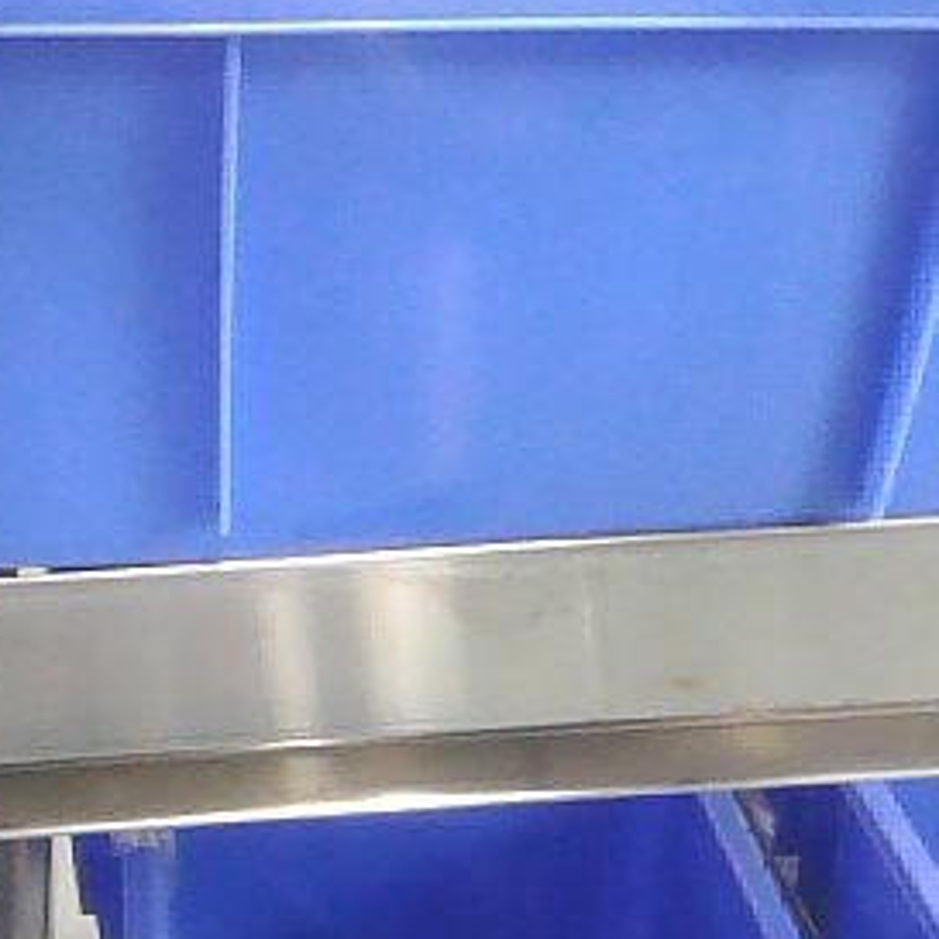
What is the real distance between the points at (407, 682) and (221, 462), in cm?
9.7
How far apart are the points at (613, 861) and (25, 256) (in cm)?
71.5
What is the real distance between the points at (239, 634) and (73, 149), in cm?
15.3
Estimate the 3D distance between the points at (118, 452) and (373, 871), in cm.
62.2
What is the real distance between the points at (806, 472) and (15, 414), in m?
0.229
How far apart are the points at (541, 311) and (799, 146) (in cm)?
7.8
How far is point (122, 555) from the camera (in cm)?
49.4
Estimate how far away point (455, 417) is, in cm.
47.3
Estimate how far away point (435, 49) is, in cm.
42.1
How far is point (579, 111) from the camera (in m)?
0.429
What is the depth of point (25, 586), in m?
0.490
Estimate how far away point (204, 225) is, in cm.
43.9
